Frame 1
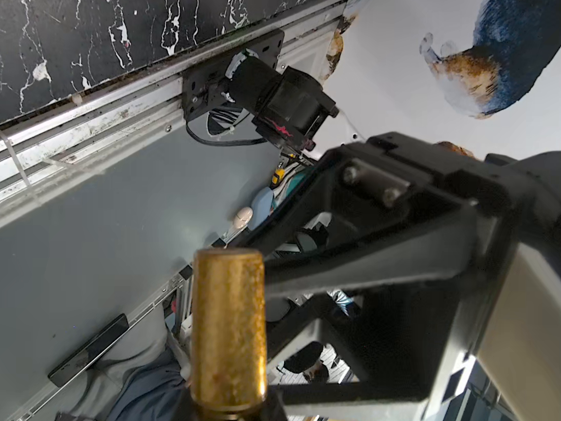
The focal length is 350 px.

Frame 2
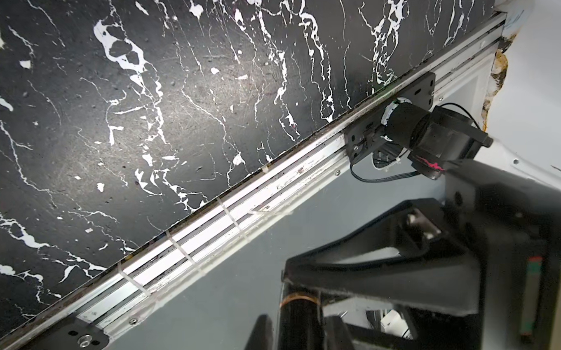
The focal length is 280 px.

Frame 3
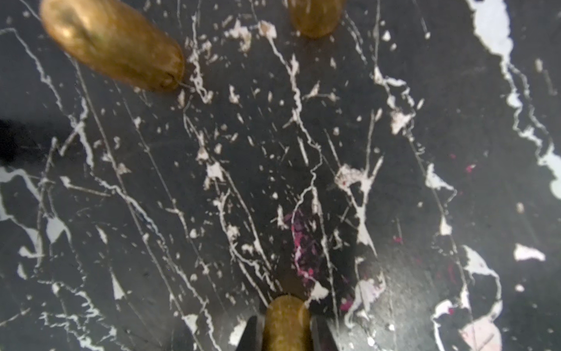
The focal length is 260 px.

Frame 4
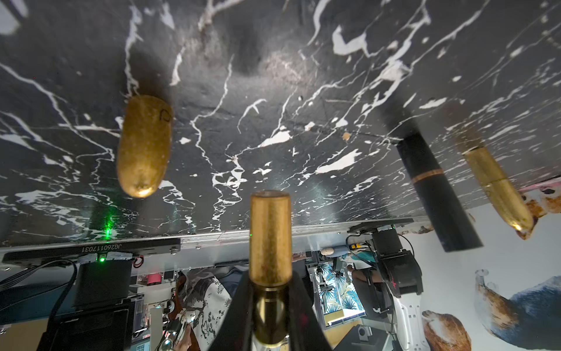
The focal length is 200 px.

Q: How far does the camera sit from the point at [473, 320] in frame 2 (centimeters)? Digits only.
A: 9.5
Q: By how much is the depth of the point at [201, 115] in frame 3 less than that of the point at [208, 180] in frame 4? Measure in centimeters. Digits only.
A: 6.6
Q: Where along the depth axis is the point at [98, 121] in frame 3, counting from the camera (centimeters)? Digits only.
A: 10.0
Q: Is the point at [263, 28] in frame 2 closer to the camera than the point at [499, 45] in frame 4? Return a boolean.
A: False
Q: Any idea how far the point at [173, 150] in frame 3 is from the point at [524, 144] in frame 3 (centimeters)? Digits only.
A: 12.3
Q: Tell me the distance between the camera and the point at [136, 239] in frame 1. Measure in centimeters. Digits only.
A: 52.4
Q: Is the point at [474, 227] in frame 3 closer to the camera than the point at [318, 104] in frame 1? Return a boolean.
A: True
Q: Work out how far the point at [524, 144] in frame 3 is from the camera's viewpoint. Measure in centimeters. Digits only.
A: 8.6
